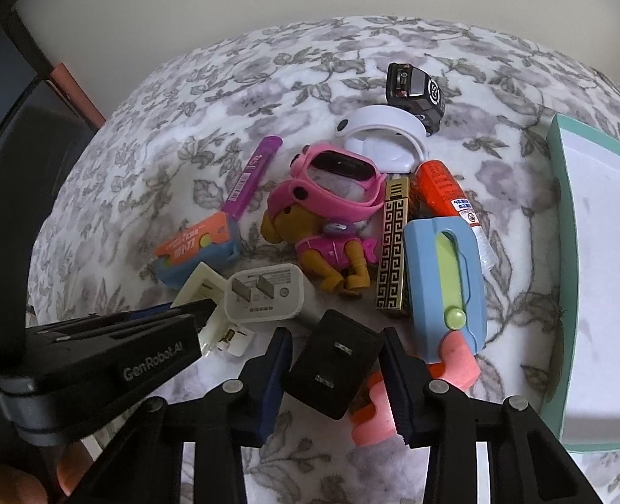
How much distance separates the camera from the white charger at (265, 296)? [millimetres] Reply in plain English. The depth is 127 mm.
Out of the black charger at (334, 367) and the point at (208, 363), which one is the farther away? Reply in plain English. The point at (208, 363), it's more distant.
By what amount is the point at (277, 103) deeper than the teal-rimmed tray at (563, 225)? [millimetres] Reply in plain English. Just about 145 mm.
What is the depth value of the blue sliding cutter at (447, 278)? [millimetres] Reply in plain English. Depth: 118 mm.
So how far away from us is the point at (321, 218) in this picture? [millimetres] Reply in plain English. Estimated at 152 mm.
